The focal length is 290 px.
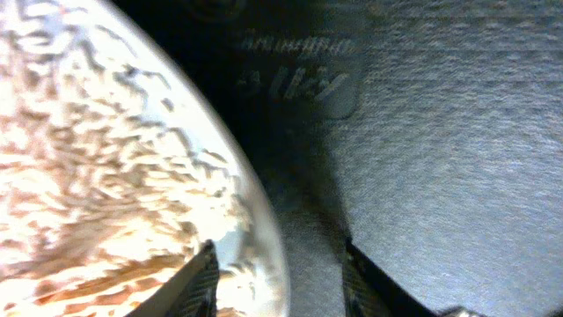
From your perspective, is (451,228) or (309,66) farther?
(451,228)

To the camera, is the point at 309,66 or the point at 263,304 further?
the point at 263,304

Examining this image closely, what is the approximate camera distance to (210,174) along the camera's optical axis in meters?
0.078

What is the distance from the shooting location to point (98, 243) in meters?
0.078

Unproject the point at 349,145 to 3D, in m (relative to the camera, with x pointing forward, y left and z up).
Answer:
(0.078, -0.018, 0.004)

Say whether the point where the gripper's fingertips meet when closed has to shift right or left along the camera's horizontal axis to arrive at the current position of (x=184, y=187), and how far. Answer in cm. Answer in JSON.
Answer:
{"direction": "left", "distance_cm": 2.6}

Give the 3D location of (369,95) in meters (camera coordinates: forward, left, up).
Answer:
(0.071, -0.022, 0.016)

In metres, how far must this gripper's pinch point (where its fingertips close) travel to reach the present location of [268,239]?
0.011

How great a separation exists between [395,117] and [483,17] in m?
0.028

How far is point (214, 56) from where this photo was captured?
68 millimetres

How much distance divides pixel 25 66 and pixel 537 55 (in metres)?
0.116

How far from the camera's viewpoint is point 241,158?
79mm

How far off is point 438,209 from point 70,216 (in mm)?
103

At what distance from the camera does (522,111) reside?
70 millimetres

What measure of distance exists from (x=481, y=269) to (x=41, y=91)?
0.138m

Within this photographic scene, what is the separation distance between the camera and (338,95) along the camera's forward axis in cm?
7.1

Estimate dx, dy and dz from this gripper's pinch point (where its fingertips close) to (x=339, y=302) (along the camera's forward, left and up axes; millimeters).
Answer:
(15, -23, -22)

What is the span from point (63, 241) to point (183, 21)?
6.4 centimetres

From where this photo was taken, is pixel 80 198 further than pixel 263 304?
No

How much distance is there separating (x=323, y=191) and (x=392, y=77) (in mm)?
37

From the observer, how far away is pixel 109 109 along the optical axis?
0.068 meters

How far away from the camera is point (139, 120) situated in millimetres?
70

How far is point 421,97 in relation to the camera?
0.071 metres

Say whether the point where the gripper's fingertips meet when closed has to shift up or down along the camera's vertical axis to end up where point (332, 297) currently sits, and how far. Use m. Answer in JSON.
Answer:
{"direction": "down", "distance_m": 0.019}

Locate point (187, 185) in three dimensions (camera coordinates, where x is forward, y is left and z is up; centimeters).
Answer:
(7.9, 2.6, -0.7)
